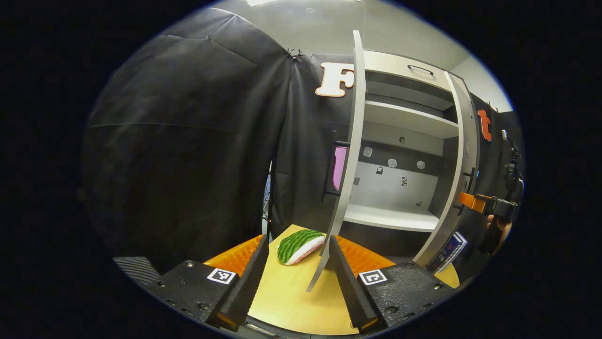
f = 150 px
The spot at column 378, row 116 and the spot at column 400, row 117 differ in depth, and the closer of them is the spot at column 400, row 117.
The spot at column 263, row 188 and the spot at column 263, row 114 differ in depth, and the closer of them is the spot at column 263, row 114.
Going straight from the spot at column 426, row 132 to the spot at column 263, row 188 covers eight hundred sixty-five millimetres.
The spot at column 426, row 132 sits four hundred ninety-eight millimetres from the camera.
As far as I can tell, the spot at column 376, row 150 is six hundred fifty-one millimetres from the camera.
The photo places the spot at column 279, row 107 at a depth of six hundred seventy-six millimetres.
